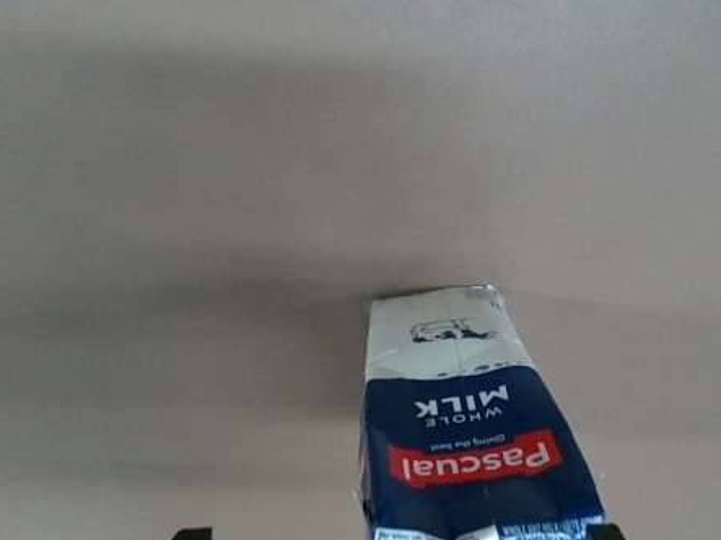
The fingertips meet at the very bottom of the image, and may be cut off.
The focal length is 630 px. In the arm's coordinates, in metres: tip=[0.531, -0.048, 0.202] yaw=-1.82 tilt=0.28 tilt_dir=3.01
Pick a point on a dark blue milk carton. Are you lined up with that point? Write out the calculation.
Dark blue milk carton: pixel (479, 492)
Where the gripper would land: (404, 273)
Error right in the picture ≈ 0.023 m
Error up in the picture ≈ -0.005 m
Picture right, in the arm's axes = (cos(yaw), sin(yaw)) = (cos(-1.82), sin(-1.82)) = (-0.247, -0.969)
Picture up, in the arm's axes = (-sin(yaw), cos(yaw)) = (0.969, -0.247)
Move = error right × picture right + error up × picture up = 0.023 × (-0.247, -0.969) + (-0.005) × (0.969, -0.247) = (-0.011, -0.021) m
Goal = tip + move = (0.531, -0.048) + (-0.011, -0.021) = (0.520, -0.069) m
Distance to move = √((-0.011)² + (-0.021)²) = 0.024 m
Lined up (within 0.02 m)? 0.024 ≥ 0.02, so no
